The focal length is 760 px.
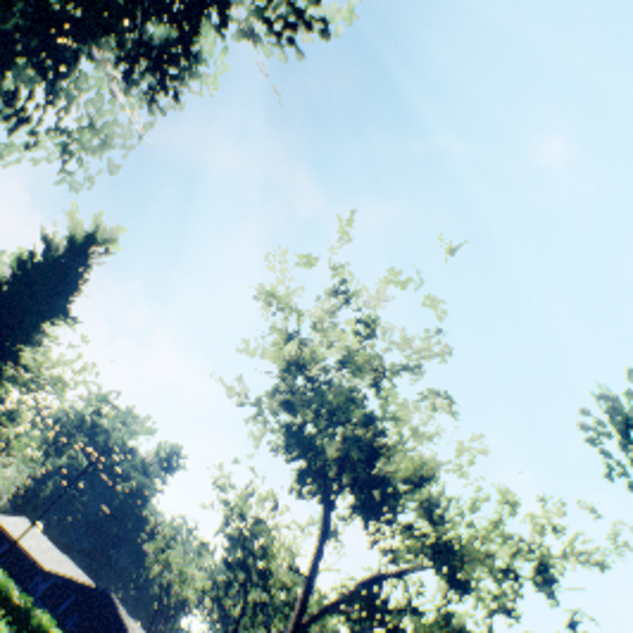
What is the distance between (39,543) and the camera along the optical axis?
7288cm

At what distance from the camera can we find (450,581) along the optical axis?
1210 inches

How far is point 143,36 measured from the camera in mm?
15676

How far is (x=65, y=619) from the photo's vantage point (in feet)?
221

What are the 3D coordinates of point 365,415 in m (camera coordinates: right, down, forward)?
(1.70, 3.82, 30.24)

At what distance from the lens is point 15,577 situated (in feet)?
226

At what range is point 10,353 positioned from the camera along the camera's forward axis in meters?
40.1

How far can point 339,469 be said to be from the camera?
3230 centimetres

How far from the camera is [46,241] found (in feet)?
138

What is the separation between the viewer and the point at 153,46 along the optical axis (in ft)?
51.5
